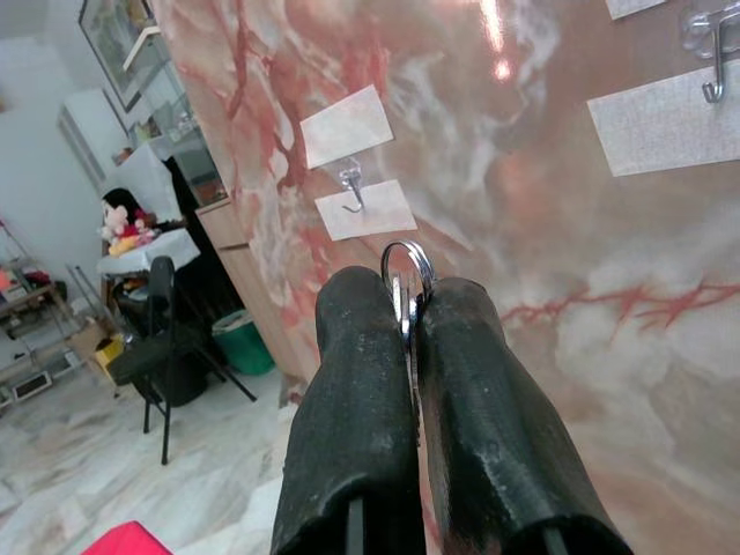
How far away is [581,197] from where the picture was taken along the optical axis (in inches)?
8.57

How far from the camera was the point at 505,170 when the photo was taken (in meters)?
0.239

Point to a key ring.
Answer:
(408, 269)

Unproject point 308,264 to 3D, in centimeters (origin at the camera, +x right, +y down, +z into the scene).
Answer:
(-6.2, -1.6, 41.6)

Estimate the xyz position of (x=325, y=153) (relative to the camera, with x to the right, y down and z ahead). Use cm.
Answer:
(-3.8, -9.3, 33.3)

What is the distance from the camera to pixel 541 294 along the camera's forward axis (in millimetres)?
256

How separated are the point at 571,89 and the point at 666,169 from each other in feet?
0.169

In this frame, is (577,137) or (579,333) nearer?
(577,137)

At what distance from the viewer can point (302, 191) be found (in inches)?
14.76

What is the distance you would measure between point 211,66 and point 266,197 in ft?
0.387

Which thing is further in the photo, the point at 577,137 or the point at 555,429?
the point at 577,137

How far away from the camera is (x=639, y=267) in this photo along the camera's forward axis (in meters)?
0.212

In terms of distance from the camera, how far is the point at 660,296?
0.694ft

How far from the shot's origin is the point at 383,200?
0.312 meters

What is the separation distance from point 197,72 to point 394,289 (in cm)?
40.1

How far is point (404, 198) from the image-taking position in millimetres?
298

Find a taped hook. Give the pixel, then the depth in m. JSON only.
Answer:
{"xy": [353, 183], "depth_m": 0.325}

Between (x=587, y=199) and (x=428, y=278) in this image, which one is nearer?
(x=428, y=278)

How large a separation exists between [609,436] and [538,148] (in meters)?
0.167
